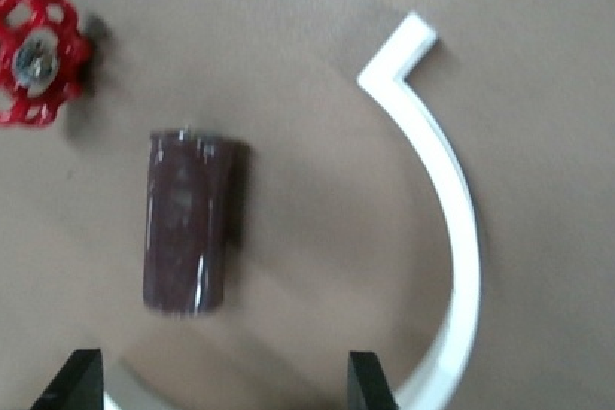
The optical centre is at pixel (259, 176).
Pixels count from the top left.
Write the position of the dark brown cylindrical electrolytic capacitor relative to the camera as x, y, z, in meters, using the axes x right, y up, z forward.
(-0.025, -0.016, 0.197)
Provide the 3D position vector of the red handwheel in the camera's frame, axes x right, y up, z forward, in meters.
(-0.078, 0.039, 0.190)
